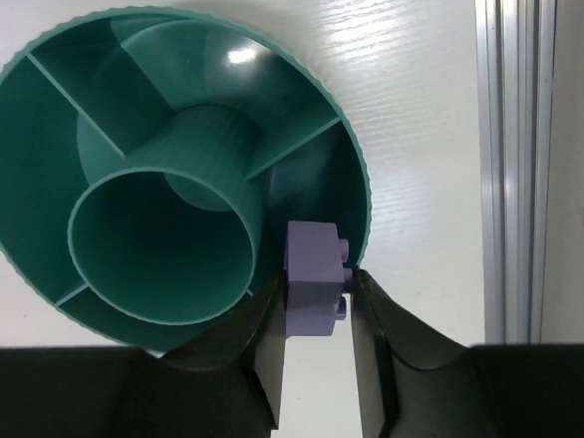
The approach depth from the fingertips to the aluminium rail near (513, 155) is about 0.129 m.
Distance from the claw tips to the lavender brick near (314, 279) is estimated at 0.015 m.
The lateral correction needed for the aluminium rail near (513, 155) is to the right.
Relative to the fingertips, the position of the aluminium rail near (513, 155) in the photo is higher.
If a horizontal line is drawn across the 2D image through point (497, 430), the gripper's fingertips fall above it.
